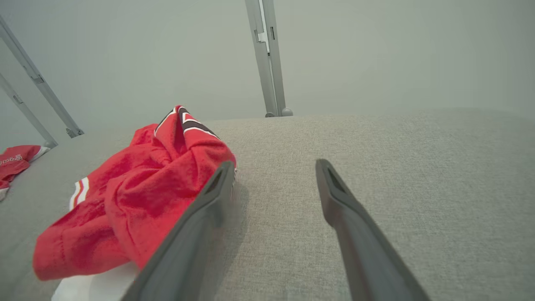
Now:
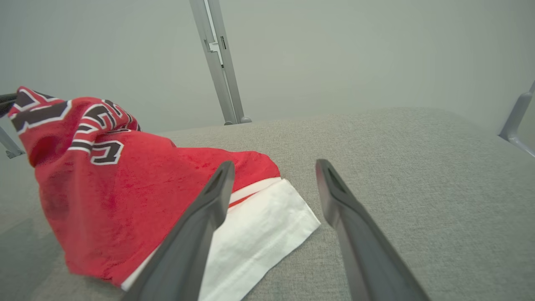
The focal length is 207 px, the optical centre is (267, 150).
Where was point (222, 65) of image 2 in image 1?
[269, 53]
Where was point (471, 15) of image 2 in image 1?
out of view
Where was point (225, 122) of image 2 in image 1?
[267, 113]
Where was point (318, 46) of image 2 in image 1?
[371, 38]
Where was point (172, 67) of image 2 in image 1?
[220, 56]
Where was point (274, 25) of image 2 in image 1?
[326, 15]
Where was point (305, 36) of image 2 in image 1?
[358, 28]
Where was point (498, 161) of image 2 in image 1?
out of view
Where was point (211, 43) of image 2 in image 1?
[260, 34]
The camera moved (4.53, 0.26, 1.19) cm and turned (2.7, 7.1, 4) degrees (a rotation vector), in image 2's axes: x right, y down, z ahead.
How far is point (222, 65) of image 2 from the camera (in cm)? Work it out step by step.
In image 1: (269, 53)
Lens distortion: small
With the camera's turn undone = (269, 53) rotated by (-2.7, -7.1, -4) degrees = (237, 65)
Parallax in x = 237 - 222 = 15 px
Pixels from centre = 237 - 267 = -30 px
Depth = (focal length * move right - pixels from centre * move ahead) / parallax = (207 * 4.53 - (-30) * 1.19) / 15 = (937.71 - (-35.7)) / 15 = 973.41 / 15 = 64.9 cm
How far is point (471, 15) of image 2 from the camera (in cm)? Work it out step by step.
In image 1: out of view, so can't triangulate
Estimated depth ≈ 50.8 cm
